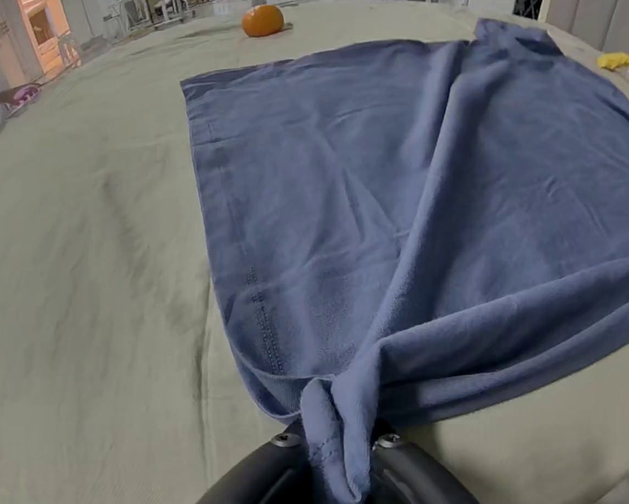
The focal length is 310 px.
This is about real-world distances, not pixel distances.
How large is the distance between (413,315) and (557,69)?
0.514 meters

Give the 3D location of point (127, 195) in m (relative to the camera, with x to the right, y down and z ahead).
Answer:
(-0.136, -0.043, 0.201)

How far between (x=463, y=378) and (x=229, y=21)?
2.714ft

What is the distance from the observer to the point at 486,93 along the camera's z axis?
25.0 cm

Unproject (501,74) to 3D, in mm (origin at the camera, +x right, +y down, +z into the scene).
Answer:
(214, -219, 291)

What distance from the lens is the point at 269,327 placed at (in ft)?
0.426

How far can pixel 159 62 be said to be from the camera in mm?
435

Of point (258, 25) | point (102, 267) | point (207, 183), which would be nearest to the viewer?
point (102, 267)

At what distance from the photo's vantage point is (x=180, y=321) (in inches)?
5.35

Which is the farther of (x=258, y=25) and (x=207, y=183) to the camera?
(x=258, y=25)

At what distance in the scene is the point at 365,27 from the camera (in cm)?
45.0

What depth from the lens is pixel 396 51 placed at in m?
0.331

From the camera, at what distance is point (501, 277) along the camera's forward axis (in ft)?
0.430

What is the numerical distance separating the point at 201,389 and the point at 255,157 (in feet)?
0.497

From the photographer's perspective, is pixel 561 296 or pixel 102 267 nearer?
pixel 561 296

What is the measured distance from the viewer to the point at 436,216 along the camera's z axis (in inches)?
5.95

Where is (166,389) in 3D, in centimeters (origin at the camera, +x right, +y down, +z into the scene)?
(-6.4, 5.7, 11.6)

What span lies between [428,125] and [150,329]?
0.738 ft

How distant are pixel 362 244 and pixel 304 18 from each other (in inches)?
23.74

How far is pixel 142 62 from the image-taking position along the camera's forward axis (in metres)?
0.468

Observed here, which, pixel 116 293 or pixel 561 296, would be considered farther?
pixel 116 293

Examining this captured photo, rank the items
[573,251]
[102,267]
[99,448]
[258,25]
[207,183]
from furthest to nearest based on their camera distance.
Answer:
[258,25], [207,183], [102,267], [573,251], [99,448]

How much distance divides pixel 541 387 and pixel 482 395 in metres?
0.030
